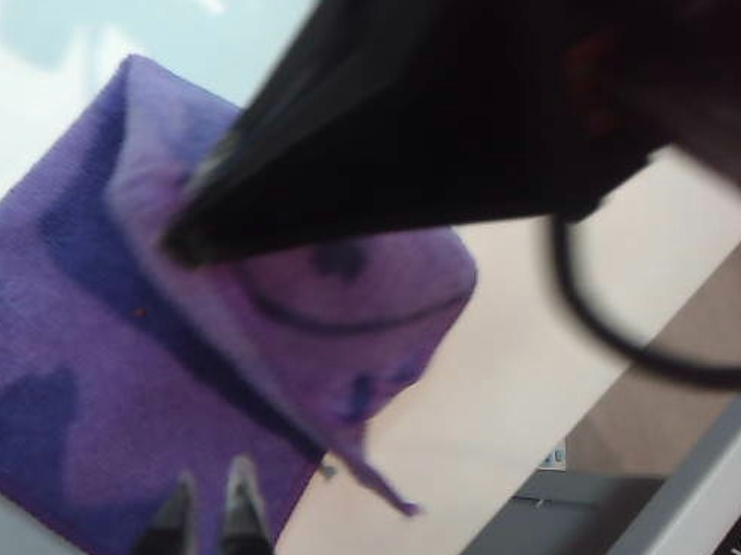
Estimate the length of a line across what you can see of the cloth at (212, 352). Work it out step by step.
True span ≈ 17.4 cm
Opposite edges: (0, 201), (364, 460)
Apparent span = √((364 − 0)² + (460 − 201)²) = 447 px
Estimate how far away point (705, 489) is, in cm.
35.3
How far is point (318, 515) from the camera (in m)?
0.270
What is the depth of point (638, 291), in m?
0.348
